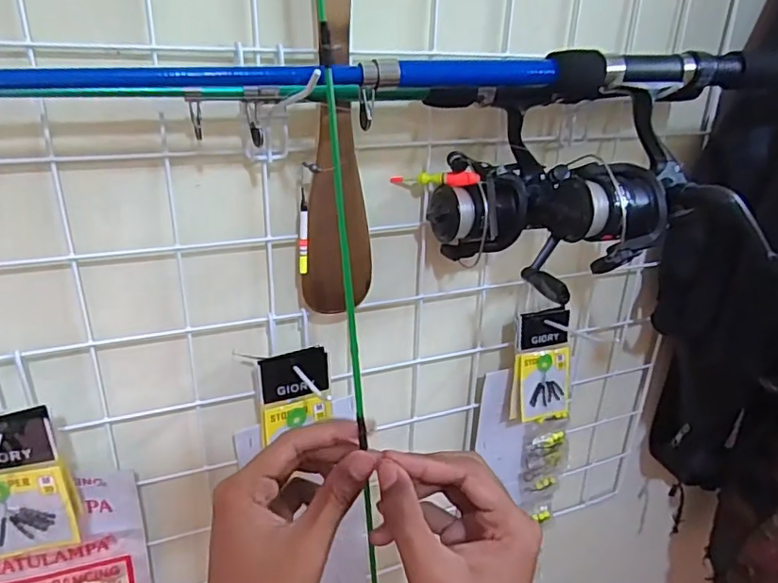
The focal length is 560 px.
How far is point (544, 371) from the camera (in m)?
0.488
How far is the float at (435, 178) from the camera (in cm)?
40.1
